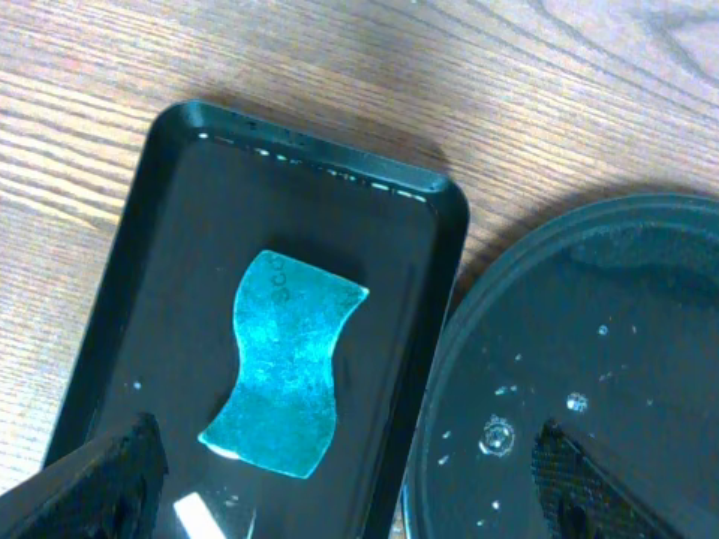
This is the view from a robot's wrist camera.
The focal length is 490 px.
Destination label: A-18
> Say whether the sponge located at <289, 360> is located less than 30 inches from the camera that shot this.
yes
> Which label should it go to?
It should go to A-18.
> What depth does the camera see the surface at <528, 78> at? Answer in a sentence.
From the lens, the surface at <528, 78> is about 13.5 inches away.
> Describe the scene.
A turquoise sponge with curved sides lies on a black rectangular tray. Next to the tray is a large, dark round dish with water droplets on it. Both sit on a wood-grain surface, and two dark gripper fingers show at the bottom of the view.
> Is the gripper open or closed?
The gripper is open, with its two dark fingers spread wide apart.
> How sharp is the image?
The image is a little soft, and the gripper fingers near the camera are blurry.
